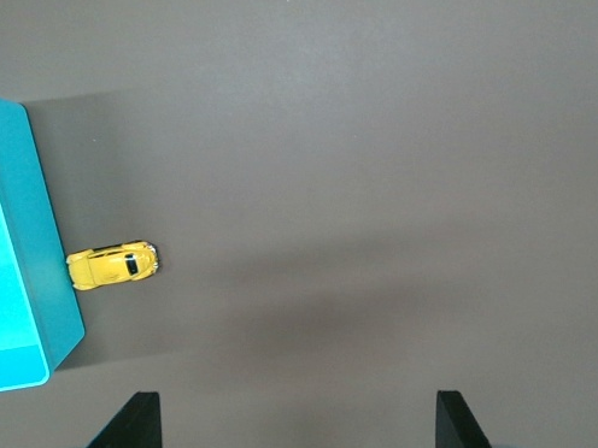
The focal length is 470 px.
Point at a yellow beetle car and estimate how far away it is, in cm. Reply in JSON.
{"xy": [125, 261], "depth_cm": 56.4}
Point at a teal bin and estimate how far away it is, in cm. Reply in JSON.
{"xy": [10, 318], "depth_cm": 60.3}
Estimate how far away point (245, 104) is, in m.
0.559
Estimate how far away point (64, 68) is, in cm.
54.5
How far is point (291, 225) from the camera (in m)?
0.590
